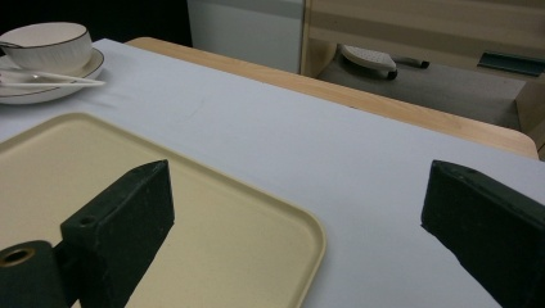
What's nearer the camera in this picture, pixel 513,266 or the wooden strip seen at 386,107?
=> Pixel 513,266 is nearer the lens.
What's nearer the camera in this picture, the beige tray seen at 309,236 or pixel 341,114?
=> The beige tray seen at 309,236 is nearer the lens.
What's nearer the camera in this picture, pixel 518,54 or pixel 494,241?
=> Pixel 494,241 is nearer the lens.
